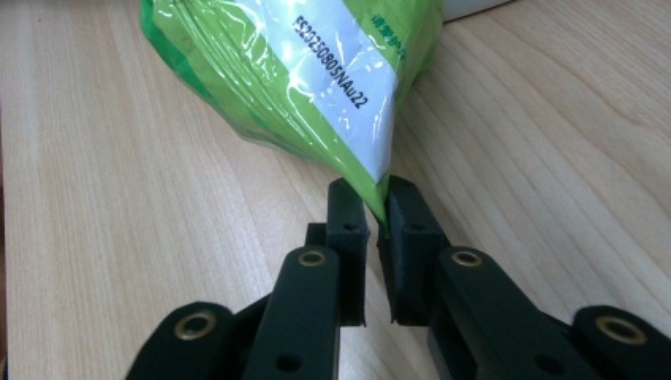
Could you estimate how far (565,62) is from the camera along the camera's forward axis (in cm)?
13.5

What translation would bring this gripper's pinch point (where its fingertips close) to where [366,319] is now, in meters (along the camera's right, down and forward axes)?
(0.002, 0.037, 0.004)

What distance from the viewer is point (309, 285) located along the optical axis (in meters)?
0.064

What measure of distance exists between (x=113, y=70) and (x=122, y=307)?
13.4 cm

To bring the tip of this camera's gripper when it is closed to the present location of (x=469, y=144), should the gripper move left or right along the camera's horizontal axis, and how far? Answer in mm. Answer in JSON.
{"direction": "right", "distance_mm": 42}

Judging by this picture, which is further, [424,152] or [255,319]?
[424,152]

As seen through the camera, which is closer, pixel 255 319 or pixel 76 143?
pixel 255 319

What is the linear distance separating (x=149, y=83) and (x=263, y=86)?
13.0cm

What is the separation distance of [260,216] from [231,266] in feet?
0.073

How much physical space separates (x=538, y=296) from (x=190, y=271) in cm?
12.5

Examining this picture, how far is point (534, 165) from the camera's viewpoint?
0.123 metres

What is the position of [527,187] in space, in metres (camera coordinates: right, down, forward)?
(0.068, -0.001, 0.120)

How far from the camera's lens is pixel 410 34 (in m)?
0.084

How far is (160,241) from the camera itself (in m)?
0.145

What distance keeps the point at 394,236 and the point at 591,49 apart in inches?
4.78

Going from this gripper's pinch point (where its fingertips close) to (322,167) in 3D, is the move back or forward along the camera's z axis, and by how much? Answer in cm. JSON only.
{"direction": "forward", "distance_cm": 2.9}

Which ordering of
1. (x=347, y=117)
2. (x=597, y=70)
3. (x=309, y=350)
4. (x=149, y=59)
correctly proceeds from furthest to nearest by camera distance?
(x=149, y=59) → (x=597, y=70) → (x=347, y=117) → (x=309, y=350)

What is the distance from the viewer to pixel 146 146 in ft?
0.546

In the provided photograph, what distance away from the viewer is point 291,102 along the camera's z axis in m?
0.085

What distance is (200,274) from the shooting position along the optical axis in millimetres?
135

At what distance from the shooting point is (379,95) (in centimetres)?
8.4

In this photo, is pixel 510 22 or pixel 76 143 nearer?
pixel 510 22

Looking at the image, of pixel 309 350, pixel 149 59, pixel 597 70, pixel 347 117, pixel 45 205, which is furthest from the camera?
pixel 149 59

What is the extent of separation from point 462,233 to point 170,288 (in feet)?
0.372

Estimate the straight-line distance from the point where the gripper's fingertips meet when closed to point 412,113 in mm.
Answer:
53

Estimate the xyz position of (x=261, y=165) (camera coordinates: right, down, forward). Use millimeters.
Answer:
(-31, -10, 148)

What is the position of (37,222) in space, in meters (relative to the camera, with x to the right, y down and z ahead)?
(-0.143, 0.016, 0.164)
